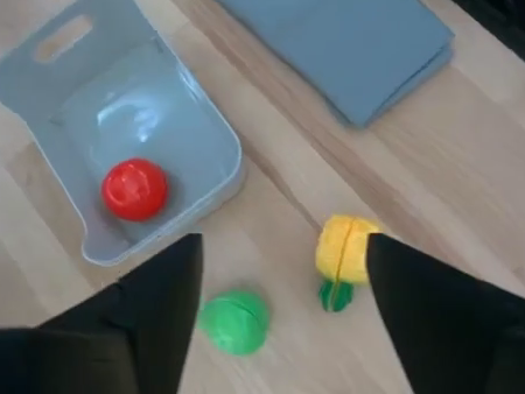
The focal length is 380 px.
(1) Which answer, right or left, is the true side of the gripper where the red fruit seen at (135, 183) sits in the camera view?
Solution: Left.
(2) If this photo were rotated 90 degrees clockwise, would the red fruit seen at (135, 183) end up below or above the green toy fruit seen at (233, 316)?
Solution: Above.
